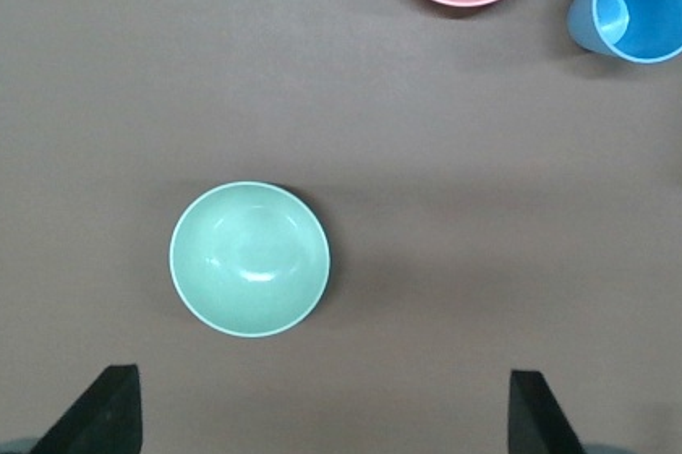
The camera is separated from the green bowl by 58 cm.
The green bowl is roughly 14 cm across.
